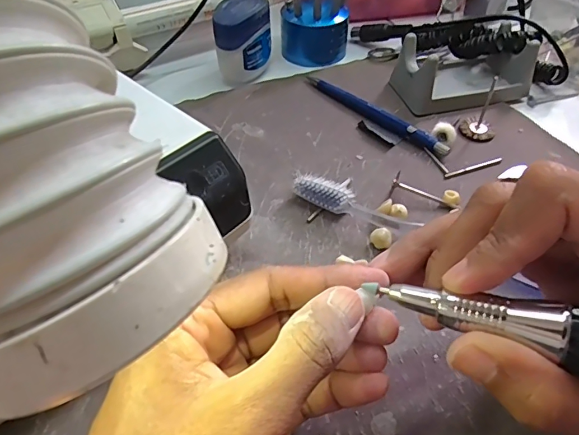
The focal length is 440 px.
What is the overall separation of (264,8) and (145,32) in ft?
0.33

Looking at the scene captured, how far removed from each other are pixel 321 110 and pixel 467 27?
147 millimetres

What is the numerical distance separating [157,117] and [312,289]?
120 mm

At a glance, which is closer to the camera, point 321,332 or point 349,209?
point 321,332

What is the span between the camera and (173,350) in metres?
0.14

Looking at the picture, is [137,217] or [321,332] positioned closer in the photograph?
[137,217]

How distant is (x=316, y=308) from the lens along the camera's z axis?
5.73 inches

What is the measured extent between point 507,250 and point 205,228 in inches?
3.53

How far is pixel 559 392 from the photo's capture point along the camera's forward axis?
0.403 ft

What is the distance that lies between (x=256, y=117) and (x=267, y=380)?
242 mm

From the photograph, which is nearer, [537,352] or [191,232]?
[191,232]

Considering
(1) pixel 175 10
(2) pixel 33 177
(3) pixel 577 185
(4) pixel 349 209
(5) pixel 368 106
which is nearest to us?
(2) pixel 33 177

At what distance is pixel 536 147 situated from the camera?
30.6 centimetres

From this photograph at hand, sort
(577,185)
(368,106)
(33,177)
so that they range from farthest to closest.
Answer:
(368,106), (577,185), (33,177)

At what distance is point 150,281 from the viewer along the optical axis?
8.1 centimetres

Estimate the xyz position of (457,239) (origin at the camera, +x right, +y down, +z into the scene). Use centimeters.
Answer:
(5.7, 0.8, 15.1)

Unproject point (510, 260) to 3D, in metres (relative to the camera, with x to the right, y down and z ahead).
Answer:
(0.066, 0.013, 0.131)

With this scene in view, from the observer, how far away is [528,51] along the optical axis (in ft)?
1.08

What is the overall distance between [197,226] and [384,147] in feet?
0.77

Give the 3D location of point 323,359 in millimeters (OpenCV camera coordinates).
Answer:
(10, 42, 132)

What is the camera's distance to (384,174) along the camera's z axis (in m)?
0.29

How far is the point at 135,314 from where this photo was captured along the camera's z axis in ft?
0.26

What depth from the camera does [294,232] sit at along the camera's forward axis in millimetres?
256
